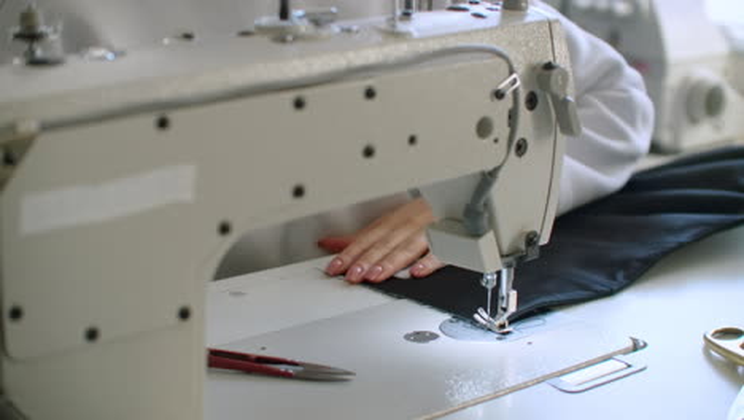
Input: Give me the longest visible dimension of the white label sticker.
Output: 0.09 m
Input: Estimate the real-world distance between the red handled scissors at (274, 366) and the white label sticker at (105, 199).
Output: 0.25 m
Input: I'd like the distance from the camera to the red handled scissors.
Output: 1.15 m
